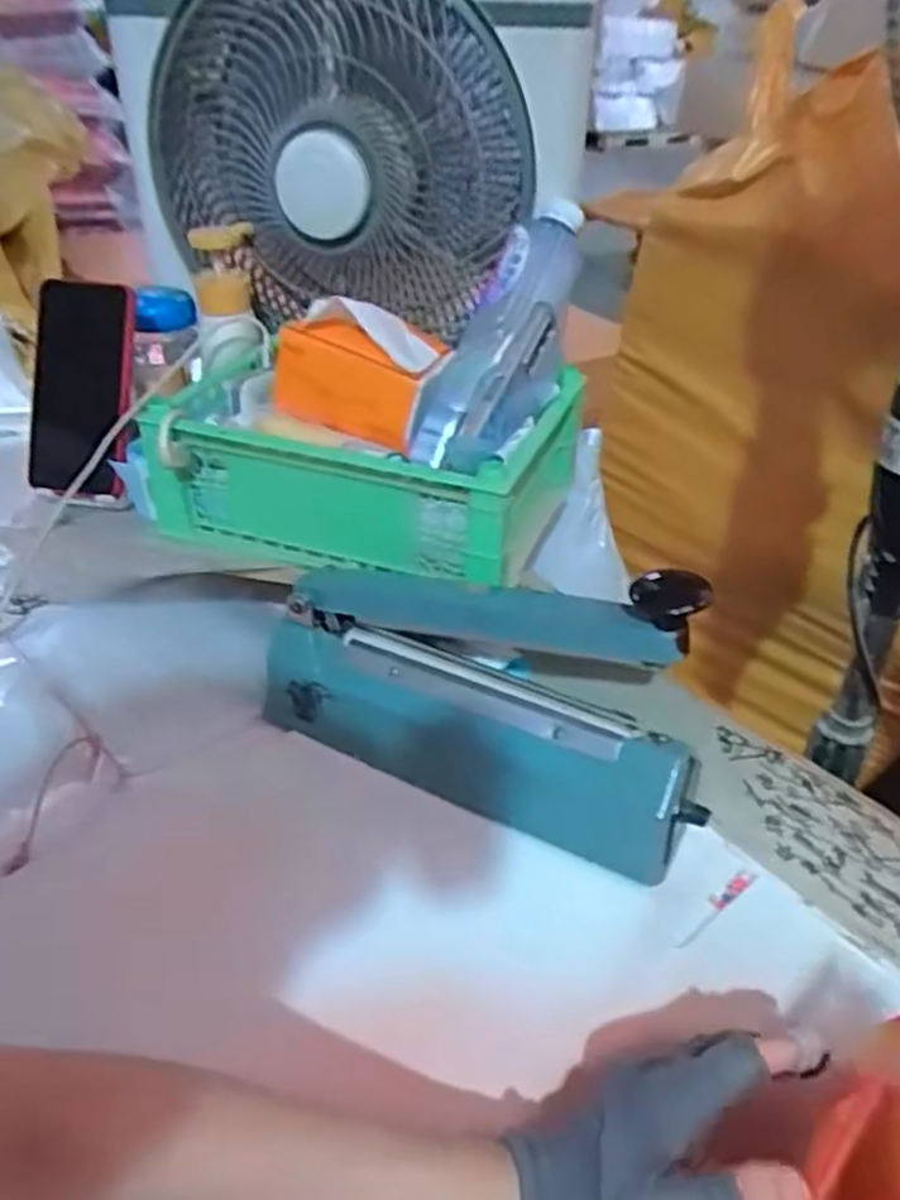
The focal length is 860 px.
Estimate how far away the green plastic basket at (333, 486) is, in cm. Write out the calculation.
Edges: (144, 474), (573, 474)
True size ≈ 33.6 cm
Size in the image = 573 - 144 = 429 px
Depth = focal length × true size / size in the image = 860 × 33.6 / 429 = 67.4 cm
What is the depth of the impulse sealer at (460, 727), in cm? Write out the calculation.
Edges: (267, 655), (682, 655)
True size ≈ 27.2 cm
Size in the image = 682 - 267 = 415 px
Depth = focal length × true size / size in the image = 860 × 27.2 / 415 = 56.4 cm
